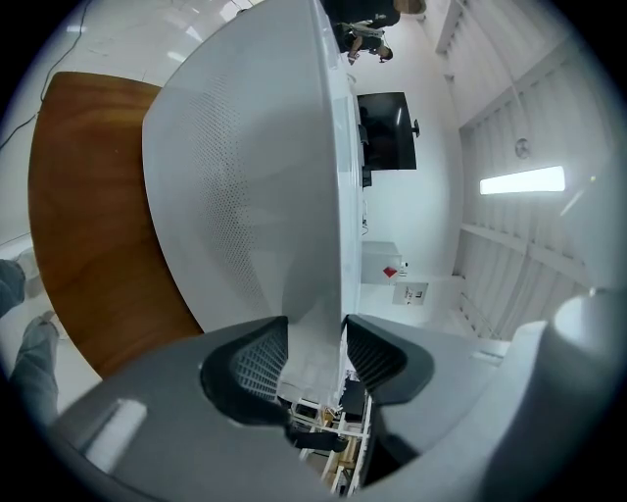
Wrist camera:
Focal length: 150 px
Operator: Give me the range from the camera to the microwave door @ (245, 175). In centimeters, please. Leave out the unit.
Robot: 6.8
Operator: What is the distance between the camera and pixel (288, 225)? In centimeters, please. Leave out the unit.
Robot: 7.3
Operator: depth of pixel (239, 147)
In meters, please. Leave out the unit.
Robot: 0.063
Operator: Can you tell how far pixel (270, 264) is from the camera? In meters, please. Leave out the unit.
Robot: 0.086
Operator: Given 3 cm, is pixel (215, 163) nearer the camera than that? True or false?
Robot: false
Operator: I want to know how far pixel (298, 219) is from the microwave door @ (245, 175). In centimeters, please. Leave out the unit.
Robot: 3.6
